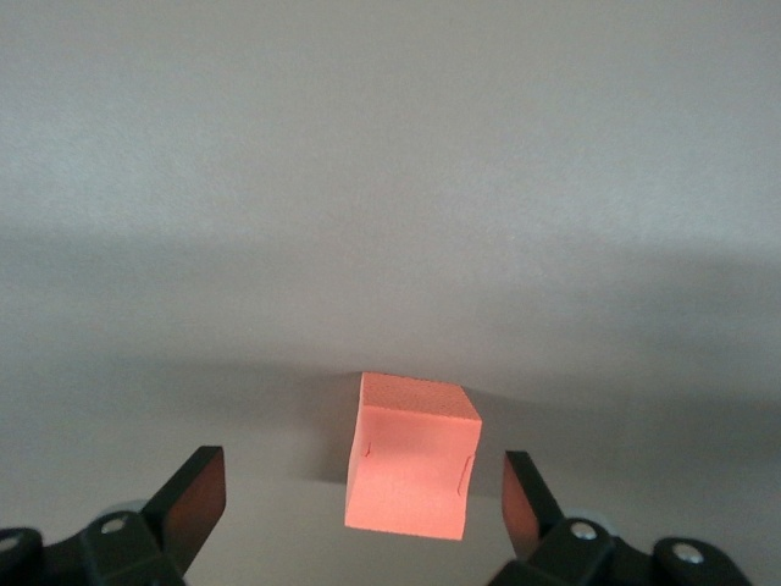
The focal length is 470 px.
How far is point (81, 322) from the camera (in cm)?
26.8
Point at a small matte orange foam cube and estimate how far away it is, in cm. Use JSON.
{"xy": [411, 455], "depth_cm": 21.5}
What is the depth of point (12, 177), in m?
0.258
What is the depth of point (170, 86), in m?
0.256
